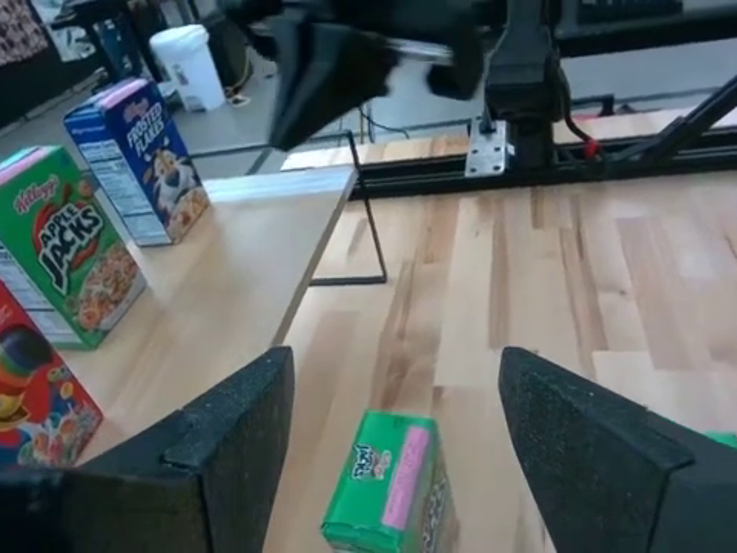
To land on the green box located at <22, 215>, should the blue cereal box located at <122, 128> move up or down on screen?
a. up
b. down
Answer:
b
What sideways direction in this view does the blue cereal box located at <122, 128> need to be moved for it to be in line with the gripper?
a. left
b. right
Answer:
b
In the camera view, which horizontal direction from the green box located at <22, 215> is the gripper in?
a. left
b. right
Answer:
b
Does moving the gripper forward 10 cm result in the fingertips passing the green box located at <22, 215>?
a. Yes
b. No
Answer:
b
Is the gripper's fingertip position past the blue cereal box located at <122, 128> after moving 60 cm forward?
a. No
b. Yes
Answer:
b
